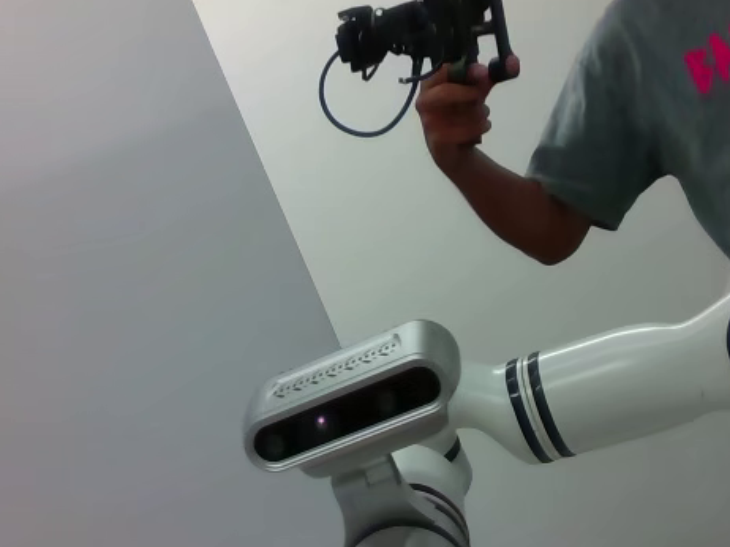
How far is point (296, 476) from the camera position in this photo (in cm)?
80.0

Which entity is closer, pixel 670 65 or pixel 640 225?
pixel 670 65

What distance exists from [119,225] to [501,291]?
162.0cm

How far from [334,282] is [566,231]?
1.207 m

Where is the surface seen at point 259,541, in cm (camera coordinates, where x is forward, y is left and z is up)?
(79.2, 8.7, -22.2)

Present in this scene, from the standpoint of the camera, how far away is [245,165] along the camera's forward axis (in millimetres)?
843

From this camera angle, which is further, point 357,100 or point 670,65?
point 357,100

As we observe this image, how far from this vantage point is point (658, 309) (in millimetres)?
2402

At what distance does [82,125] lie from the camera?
84.5 cm

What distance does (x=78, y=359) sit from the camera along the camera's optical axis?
0.813 meters

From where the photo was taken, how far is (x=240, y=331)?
820 millimetres

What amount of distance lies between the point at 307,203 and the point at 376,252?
0.210 metres

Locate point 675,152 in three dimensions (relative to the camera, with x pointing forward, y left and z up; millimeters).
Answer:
(1067, -335, 131)

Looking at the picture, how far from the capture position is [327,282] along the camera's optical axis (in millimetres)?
2325

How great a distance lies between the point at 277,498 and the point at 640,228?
5.990 feet

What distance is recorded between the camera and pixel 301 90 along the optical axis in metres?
2.418

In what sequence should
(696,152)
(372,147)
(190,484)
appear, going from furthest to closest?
1. (372,147)
2. (696,152)
3. (190,484)

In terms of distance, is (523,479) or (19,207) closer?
(19,207)

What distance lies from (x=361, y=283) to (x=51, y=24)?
151.4 centimetres

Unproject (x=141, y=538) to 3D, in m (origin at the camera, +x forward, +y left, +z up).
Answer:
(0.790, 0.185, -0.220)

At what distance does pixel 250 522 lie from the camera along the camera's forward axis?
79.4cm

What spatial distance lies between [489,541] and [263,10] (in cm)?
148.0

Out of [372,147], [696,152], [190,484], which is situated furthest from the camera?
[372,147]
